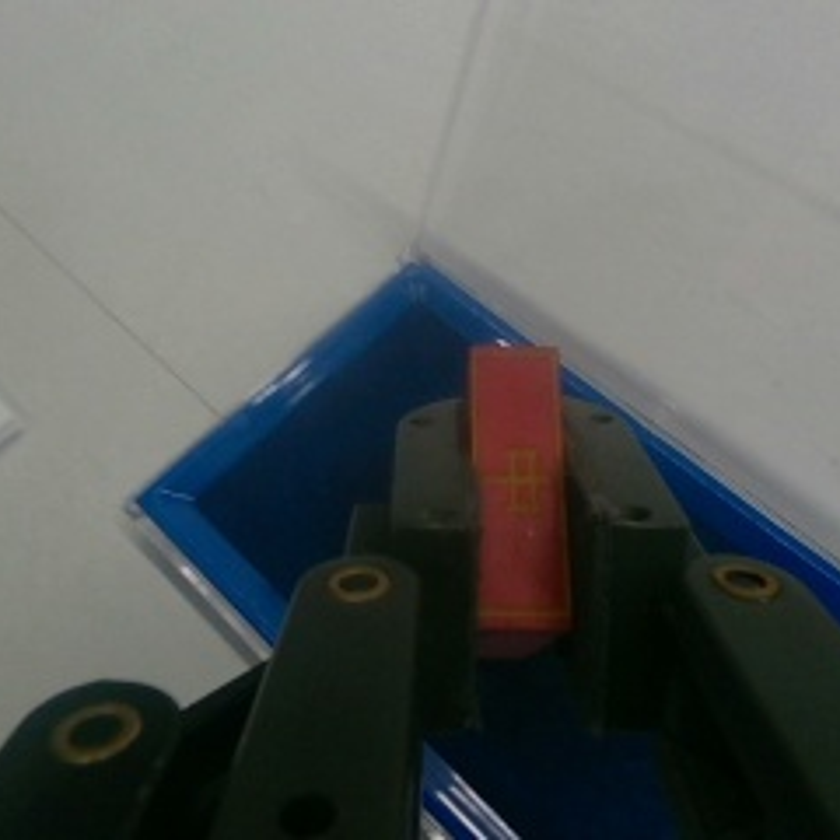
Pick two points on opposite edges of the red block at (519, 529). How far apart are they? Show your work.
Real span ≈ 3.7 cm
Opposite edges: (515, 347), (523, 648)
Span in pixels = √((523 − 515)² + (648 − 347)²) = 301 px
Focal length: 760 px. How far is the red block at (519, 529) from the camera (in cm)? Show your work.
Depth = focal length × real span / span in pixels = 760 × 3.7 / 301 = 9.3 cm
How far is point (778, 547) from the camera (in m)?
0.144
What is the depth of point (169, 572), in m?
0.161
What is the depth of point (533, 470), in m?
0.092
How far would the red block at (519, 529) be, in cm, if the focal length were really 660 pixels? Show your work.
Depth = focal length × real span / span in pixels = 660 × 3.7 / 301 = 8.1 cm
